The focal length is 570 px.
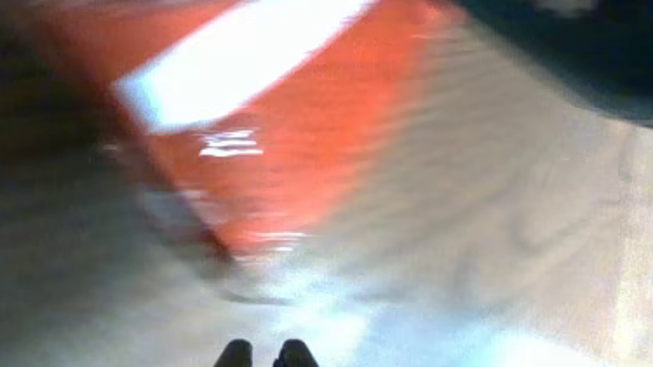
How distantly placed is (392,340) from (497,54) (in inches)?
5.42

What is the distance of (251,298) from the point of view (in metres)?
0.144

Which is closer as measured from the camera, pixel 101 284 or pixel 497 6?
pixel 101 284

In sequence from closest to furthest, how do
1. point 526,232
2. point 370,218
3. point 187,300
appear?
point 187,300
point 370,218
point 526,232

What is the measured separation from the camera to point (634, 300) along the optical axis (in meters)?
0.656

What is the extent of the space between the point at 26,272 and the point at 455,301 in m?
0.212

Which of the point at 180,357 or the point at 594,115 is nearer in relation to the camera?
the point at 180,357

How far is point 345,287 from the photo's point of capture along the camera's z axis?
18.3 cm

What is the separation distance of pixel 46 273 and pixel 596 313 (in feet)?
1.902

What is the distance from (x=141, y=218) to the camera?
110 mm

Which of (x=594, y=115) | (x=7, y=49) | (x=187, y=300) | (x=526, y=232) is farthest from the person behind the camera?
(x=594, y=115)

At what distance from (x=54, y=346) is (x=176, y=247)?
3.1 centimetres

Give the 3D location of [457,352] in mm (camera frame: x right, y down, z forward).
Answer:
(61, 81, 281)

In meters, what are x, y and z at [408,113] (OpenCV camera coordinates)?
(0.028, -0.024, 0.202)

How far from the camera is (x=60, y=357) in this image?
9.9 centimetres

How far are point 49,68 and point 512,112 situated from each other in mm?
251

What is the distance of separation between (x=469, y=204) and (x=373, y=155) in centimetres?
9.4

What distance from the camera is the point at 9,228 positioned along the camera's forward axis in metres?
0.087

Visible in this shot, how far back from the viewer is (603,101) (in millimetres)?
126

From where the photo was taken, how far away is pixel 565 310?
0.465 meters

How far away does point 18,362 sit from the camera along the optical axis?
0.092 m

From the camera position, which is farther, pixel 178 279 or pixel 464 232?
pixel 464 232

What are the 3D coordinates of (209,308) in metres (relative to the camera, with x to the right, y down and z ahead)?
(-0.028, 0.029, 0.131)
